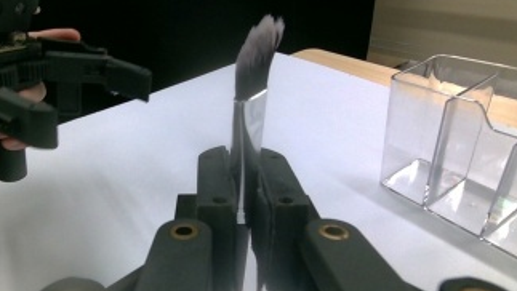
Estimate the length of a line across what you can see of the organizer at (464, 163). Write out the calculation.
True size: about 12.5 cm
Opposite edges: (464, 58), (464, 229)
Apparent size = 229 - 58 = 171 px
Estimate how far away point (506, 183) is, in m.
0.21
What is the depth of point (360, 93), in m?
0.45
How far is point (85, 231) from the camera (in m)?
0.32
